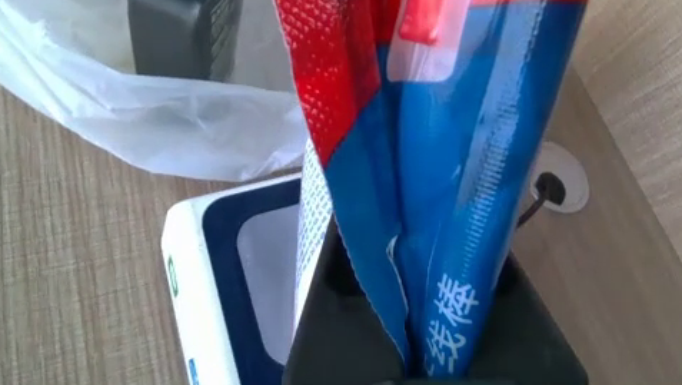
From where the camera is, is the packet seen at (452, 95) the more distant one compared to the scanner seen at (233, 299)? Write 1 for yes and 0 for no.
0
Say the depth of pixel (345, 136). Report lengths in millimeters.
About 65 millimeters.
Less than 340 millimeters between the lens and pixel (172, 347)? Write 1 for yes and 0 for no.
1
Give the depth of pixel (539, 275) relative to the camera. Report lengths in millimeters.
About 287 millimeters.
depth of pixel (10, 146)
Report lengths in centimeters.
About 22.0 centimeters.
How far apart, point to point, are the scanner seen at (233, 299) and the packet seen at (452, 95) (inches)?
About 5.2 inches.
